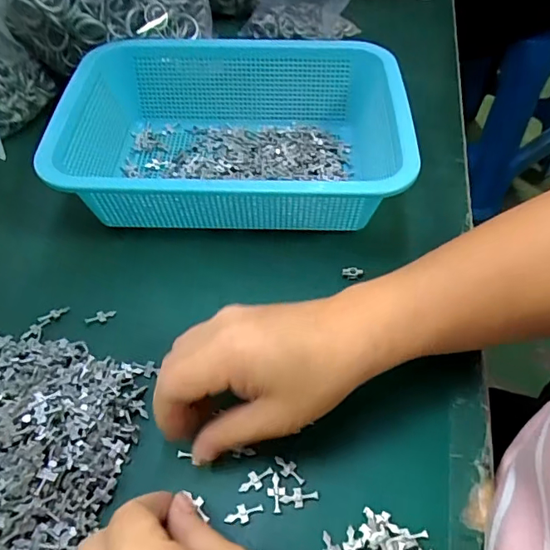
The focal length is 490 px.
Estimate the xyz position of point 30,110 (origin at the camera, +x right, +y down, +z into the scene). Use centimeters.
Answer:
(-23.7, -16.0, 47.5)

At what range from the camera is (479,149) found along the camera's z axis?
119.9 cm

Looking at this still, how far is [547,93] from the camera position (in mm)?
1276

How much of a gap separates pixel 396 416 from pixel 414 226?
164 mm

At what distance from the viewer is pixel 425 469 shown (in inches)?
11.40

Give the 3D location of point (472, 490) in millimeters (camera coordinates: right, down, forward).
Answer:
(113, 123, 280)

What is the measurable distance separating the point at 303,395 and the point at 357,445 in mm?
82

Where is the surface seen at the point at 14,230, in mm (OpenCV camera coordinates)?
(-214, -37, 403)

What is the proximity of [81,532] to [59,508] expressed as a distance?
18 millimetres

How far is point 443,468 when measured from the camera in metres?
0.289

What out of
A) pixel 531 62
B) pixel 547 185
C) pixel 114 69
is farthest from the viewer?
pixel 547 185

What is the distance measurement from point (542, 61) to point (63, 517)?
119.0 cm

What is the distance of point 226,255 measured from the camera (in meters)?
0.385

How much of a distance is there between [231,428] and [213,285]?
0.138 metres

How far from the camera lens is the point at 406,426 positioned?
0.309 m

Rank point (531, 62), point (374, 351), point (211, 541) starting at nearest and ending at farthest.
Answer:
point (211, 541)
point (374, 351)
point (531, 62)

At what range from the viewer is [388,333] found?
25.3cm

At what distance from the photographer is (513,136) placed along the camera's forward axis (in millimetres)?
1199

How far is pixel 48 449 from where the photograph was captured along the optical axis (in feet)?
0.876

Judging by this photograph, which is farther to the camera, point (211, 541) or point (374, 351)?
point (374, 351)

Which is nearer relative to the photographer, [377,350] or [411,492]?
[377,350]

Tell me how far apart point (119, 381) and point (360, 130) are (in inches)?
12.28

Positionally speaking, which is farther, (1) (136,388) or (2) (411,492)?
(1) (136,388)
